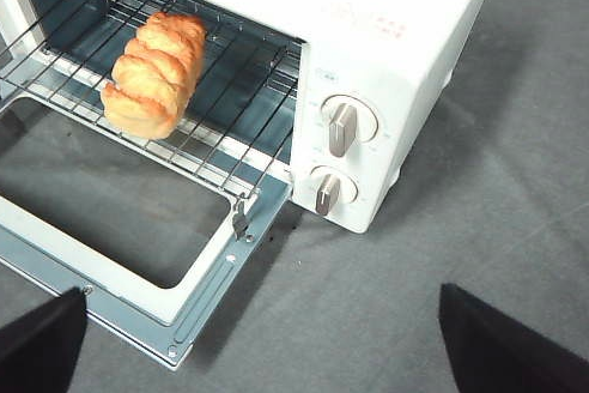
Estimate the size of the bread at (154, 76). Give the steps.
Actual size ≈ 10.1 cm
Endpoints: (128, 132), (183, 16)
Size in the image = √((183 - 128)² + (132 - 16)²) = 128 px
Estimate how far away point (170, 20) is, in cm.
41.4
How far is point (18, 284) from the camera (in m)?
0.426
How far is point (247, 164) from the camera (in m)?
0.441
